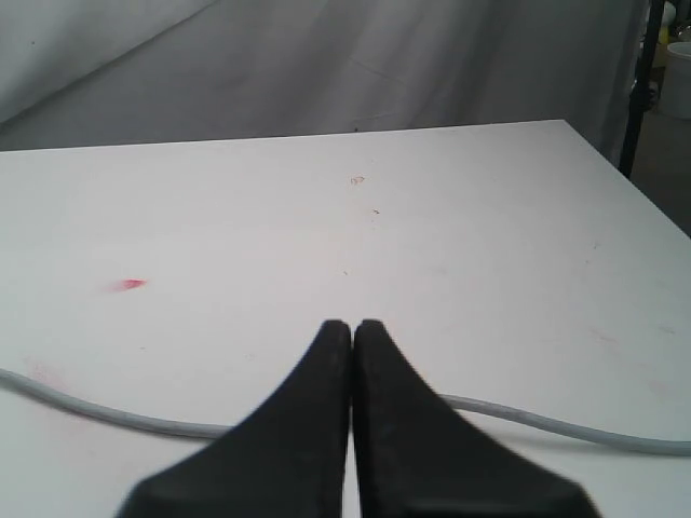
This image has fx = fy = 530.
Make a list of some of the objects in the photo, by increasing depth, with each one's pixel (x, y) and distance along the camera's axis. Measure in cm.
gray cable: [22, 384], 34.8 cm
gray fabric curtain: [46, 45], 82.9 cm
gray fabric curtain: [234, 68], 88.4 cm
black metal pole: [639, 95], 90.4 cm
white bucket: [676, 91], 248.2 cm

